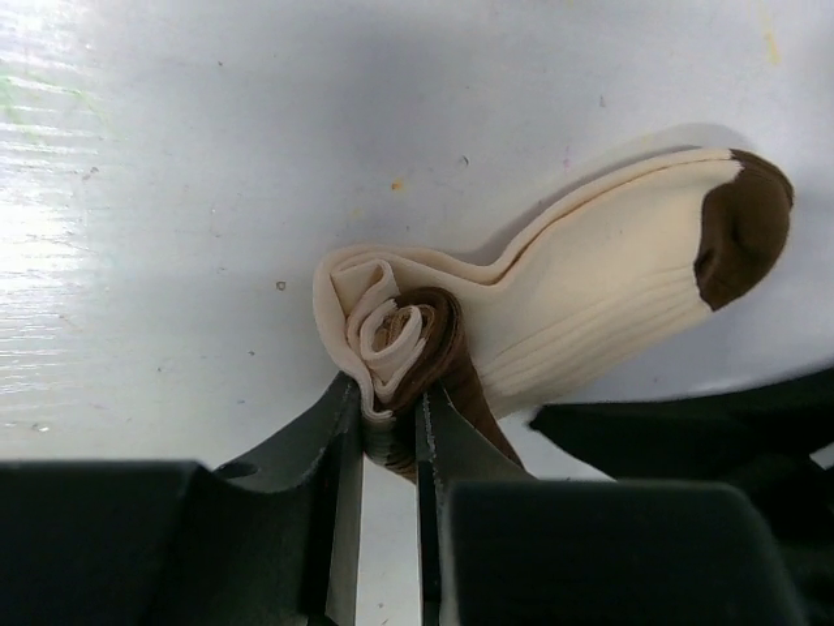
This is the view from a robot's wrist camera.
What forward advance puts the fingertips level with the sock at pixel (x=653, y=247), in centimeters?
5.9

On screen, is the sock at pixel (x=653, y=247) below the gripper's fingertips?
no

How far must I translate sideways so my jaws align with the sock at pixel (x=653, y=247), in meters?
right 0.093

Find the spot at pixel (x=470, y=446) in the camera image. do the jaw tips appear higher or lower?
higher

